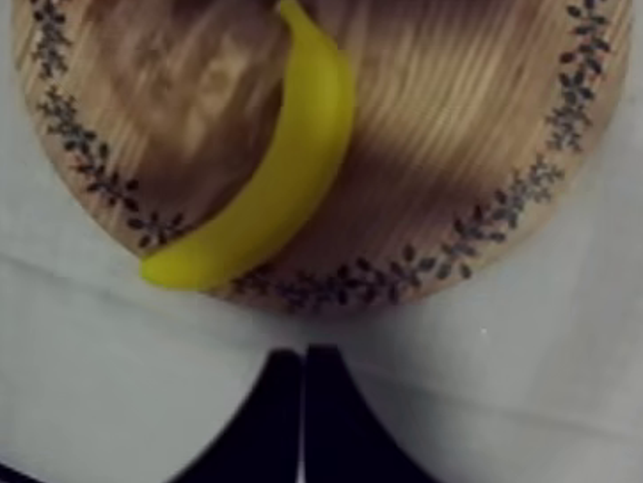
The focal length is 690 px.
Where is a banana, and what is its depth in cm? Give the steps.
Location: (244, 235)
Edge pixels: (202, 290), (331, 41)
Size in the image = √((331 − 202)² + (290 − 41)²) = 280 px
True size ≈ 12.8 cm
Distance = focal length × true size / size in the image = 690 × 12.8 / 280 = 31.5 cm
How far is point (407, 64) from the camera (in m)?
0.317
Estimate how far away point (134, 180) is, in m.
0.334
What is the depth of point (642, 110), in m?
0.315
